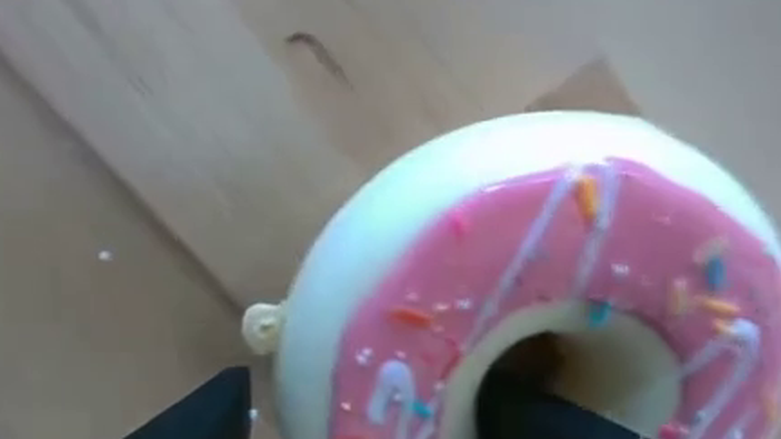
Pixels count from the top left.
Operator: Tell me how the hand must move, in its own frame, to be at the pink donut @ [584, 250]. Give it in millimeters.
Robot: right by 25, then up by 35, then back by 21
